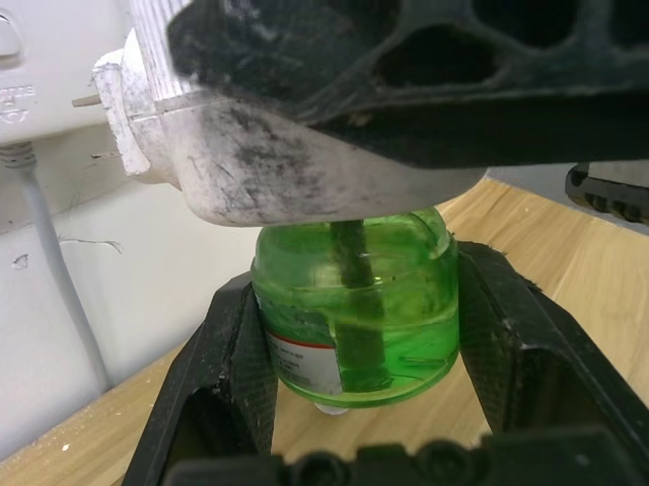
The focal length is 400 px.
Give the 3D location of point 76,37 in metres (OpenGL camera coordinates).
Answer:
(-0.088, 0.072, -0.137)

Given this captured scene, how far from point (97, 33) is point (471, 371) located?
164 millimetres

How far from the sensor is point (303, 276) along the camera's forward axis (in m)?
0.072

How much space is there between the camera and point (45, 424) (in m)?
0.222

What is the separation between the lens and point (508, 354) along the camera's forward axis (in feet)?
0.207

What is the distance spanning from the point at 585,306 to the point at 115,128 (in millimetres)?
370

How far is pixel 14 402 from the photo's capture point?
213mm

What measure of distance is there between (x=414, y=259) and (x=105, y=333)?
232 millimetres

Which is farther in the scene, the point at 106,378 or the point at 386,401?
the point at 106,378

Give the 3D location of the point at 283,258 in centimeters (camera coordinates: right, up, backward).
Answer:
(-0.8, -0.3, -7.5)

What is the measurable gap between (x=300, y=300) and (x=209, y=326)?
1.8 centimetres

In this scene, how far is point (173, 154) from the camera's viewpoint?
61mm

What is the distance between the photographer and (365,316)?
0.234 ft

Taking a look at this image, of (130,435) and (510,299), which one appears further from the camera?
(130,435)

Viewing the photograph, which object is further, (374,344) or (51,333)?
(51,333)

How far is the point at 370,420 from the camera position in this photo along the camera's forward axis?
0.223 m

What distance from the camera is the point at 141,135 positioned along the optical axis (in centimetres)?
6.6

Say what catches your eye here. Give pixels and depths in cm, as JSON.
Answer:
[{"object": "green liquid bottle", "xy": [350, 309], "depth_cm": 7.1}]
